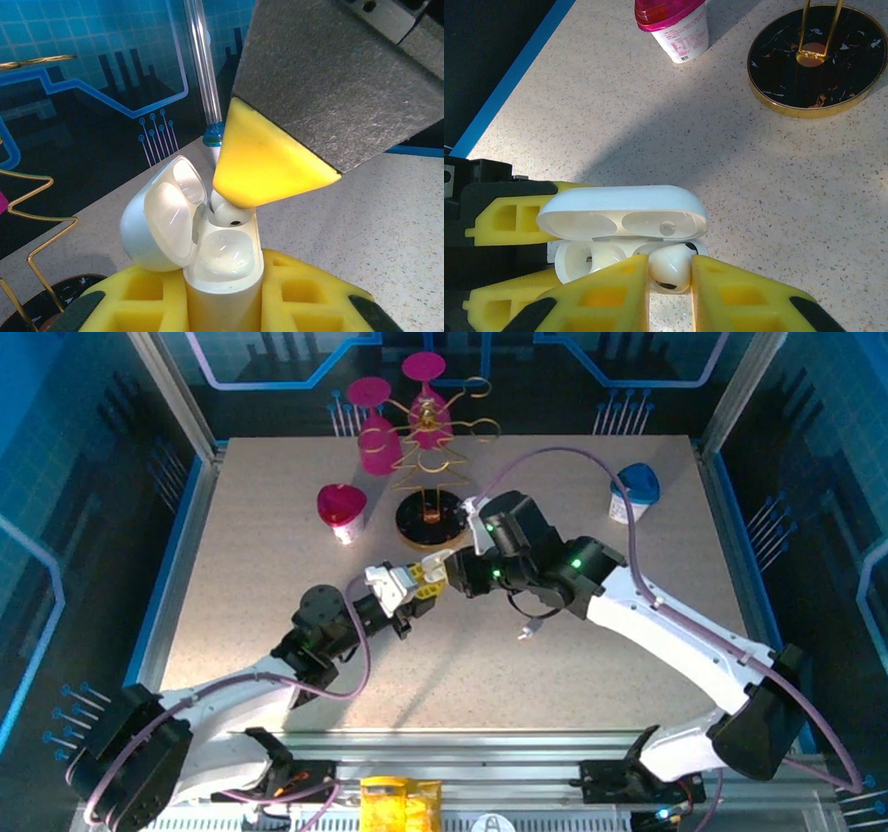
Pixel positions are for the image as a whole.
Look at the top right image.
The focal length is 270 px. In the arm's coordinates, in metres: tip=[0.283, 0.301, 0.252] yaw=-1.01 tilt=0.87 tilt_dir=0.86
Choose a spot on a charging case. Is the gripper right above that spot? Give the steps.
Charging case: pixel (593, 259)
Where the gripper would land: (670, 269)
Gap right in the image ≈ -0.031 m
Gap up in the image ≈ 0.004 m
Image right, in the arm's axes = (cos(yaw), sin(yaw)) = (cos(-1.01), sin(-1.01)) = (0.532, -0.847)
Image up, in the arm's axes = (-sin(yaw), cos(yaw)) = (0.847, 0.532)
Move = gap right · image right + gap up · image up = -0.031 · (0.532, -0.847) + 0.004 · (0.847, 0.532) = (-0.013, 0.028) m
New position = tip + move = (0.283, 0.301) + (-0.013, 0.028) = (0.270, 0.329) m
Distance to move = √((-0.013)² + 0.028²) = 0.031 m
Lined up (within 0.02 m)? 0.031 ≥ 0.02, so no
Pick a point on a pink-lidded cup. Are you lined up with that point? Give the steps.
Pink-lidded cup: pixel (676, 28)
Where the gripper would land: (670, 269)
Gap right in the image ≈ -0.042 m, after correcting for the viewing angle (in raw pixels, the point is right of the landing spot)
Gap up in the image ≈ 0.290 m
Image right, in the arm's axes = (cos(yaw), sin(yaw)) = (cos(-1.01), sin(-1.01)) = (0.532, -0.847)
Image up, in the arm's axes = (-sin(yaw), cos(yaw)) = (0.847, 0.532)
Move = gap right · image right + gap up · image up = -0.042 · (0.532, -0.847) + 0.290 · (0.847, 0.532) = (0.223, 0.190) m
New position = tip + move = (0.283, 0.301) + (0.223, 0.190) = (0.506, 0.491) m
Distance to move = √(0.223² + 0.190²) = 0.293 m
Lined up (within 0.02 m)? 0.293 ≥ 0.02, so no
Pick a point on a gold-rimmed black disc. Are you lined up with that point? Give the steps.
Gold-rimmed black disc: pixel (818, 58)
Where the gripper would land: (670, 269)
Gap right in the image ≈ 0.121 m
Gap up in the image ≈ 0.241 m
Image right, in the arm's axes = (cos(yaw), sin(yaw)) = (cos(-1.01), sin(-1.01)) = (0.532, -0.847)
Image up, in the arm's axes = (-sin(yaw), cos(yaw)) = (0.847, 0.532)
Move = gap right · image right + gap up · image up = 0.121 · (0.532, -0.847) + 0.241 · (0.847, 0.532) = (0.268, 0.026) m
New position = tip + move = (0.283, 0.301) + (0.268, 0.026) = (0.551, 0.327) m
Distance to move = √(0.268² + 0.026²) = 0.269 m
Lined up (within 0.02 m)? 0.269 ≥ 0.02, so no
